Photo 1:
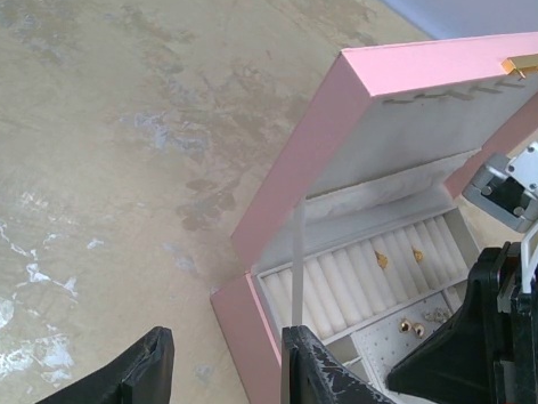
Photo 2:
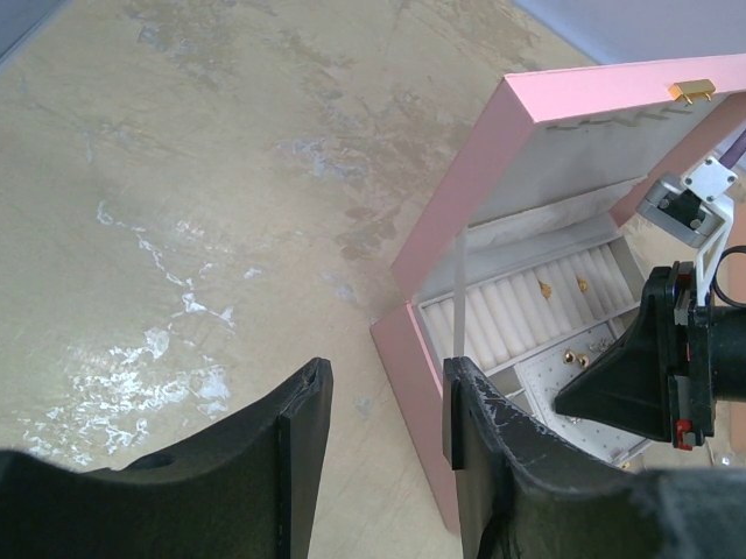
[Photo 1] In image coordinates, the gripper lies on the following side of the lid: left.
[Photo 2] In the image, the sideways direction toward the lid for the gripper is right.
